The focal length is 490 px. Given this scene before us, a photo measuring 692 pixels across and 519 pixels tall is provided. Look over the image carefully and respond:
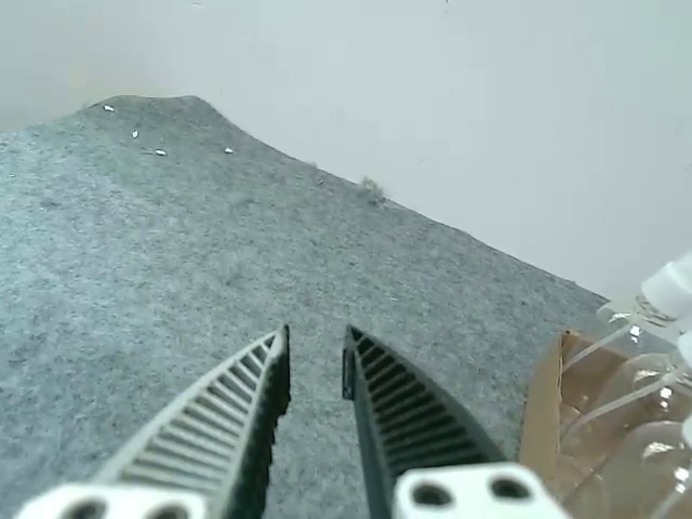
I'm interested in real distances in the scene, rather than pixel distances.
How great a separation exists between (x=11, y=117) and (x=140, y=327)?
508 millimetres

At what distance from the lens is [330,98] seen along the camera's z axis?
46.0cm

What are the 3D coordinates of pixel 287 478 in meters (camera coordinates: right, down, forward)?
(-0.026, 0.092, 0.213)

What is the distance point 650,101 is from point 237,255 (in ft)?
1.116

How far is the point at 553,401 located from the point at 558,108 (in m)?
0.267

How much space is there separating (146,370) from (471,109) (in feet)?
1.100

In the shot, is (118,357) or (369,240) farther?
(369,240)

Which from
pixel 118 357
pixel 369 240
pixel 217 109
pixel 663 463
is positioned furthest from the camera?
pixel 217 109

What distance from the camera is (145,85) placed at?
514 mm

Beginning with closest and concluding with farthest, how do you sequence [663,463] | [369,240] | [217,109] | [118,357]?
1. [663,463]
2. [118,357]
3. [369,240]
4. [217,109]

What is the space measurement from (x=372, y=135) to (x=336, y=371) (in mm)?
274

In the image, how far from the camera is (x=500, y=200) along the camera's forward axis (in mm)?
444

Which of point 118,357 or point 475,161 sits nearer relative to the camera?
point 118,357

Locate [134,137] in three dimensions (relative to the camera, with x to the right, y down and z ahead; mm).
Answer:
(-167, -101, 388)

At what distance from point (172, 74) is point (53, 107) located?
0.181 metres

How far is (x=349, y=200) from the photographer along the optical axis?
1.232 ft

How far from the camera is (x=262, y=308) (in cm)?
28.1

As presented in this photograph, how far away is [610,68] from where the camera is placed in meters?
0.382

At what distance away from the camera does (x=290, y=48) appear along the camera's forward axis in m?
0.449

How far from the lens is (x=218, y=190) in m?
0.356

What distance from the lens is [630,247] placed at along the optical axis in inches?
16.84

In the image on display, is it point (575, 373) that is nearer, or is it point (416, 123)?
point (575, 373)

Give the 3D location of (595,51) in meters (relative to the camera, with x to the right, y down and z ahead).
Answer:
(0.192, -0.165, 0.378)
